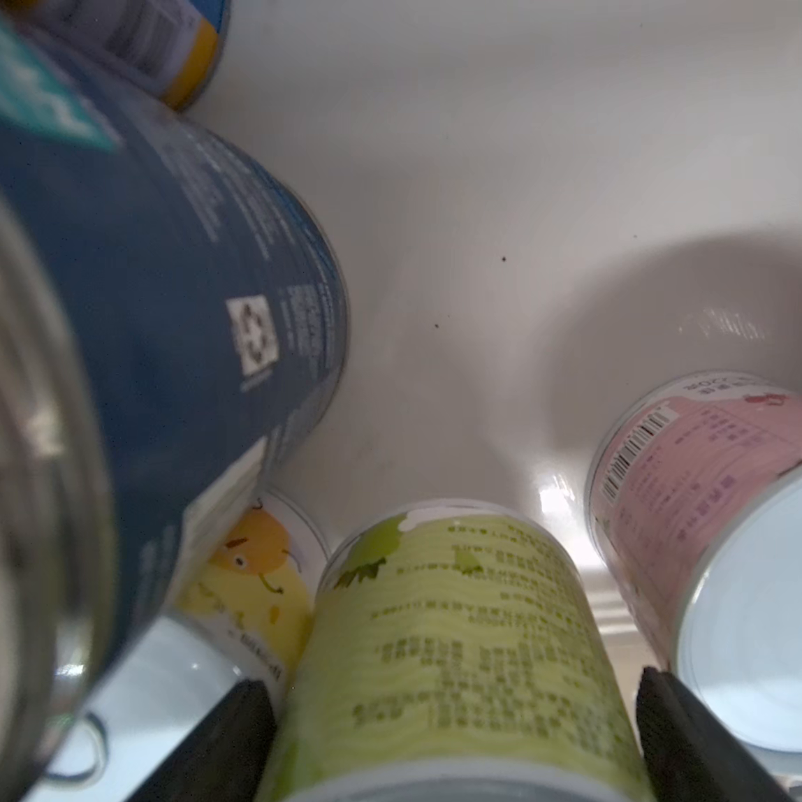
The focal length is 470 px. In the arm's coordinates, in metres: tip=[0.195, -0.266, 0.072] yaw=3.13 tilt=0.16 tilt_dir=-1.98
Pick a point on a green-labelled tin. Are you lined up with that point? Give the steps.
Green-labelled tin: at (443, 617)
Spot straight below the gripper: (442, 539)
Gap right in the image ≈ -0.002 m
Gap up in the image ≈ 0.029 m, after correcting for the viewing angle (in raw pixels, the point is below the landing spot)
Image right, in the arm's axes = (cos(yaw), sin(yaw)) = (cos(3.13), sin(3.13)) = (-1.000, 0.012)
Image up, in the arm's axes = (-sin(yaw), cos(yaw)) = (-0.012, -1.000)
Move = gap right × image right + gap up × image up = -0.002 × (-1.000, 0.012) + 0.029 × (-0.012, -1.000) = (0.002, -0.029) m
Target = tip + move = (0.195, -0.266) + (0.002, -0.029) = (0.197, -0.295) m
Length of the move = √(0.002² + (-0.029)²) = 0.029 m
Lined up (within 0.02 m)? 0.029 ≥ 0.02, so no
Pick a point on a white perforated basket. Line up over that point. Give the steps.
White perforated basket: at (480, 144)
Spot straight below the gripper: (442, 539)
Gap right in the image ≈ 0.011 m
Gap up in the image ≈ 0.106 m
Image right, in the arm's axes = (cos(yaw), sin(yaw)) = (cos(3.13), sin(3.13)) = (-1.000, 0.012)
Image up, in the arm's axes = (-sin(yaw), cos(yaw)) = (-0.012, -1.000)
Move = gap right × image right + gap up × image up = 0.011 × (-1.000, 0.012) + 0.106 × (-0.012, -1.000) = (-0.012, -0.106) m
Target = tip + move = (0.195, -0.266) + (-0.012, -0.106) = (0.183, -0.372) m
Length of the move = √((-0.012)² + (-0.106)²) = 0.107 m
Lined up already (within 0.02 m)? 0.107 ≥ 0.02, so no
